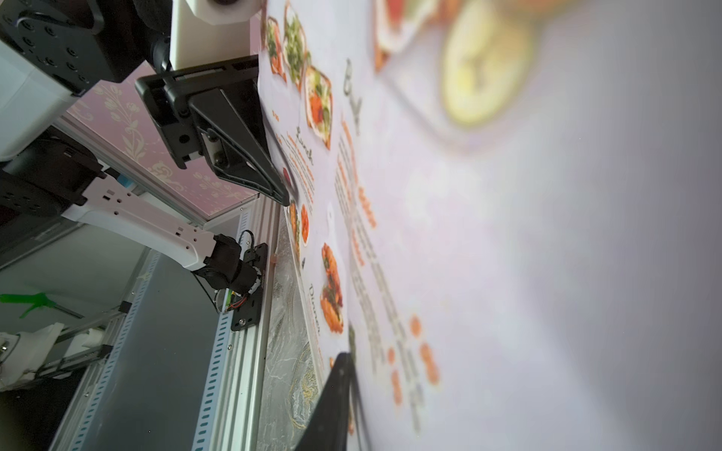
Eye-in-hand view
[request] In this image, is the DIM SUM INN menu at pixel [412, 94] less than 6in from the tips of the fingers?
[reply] Yes.
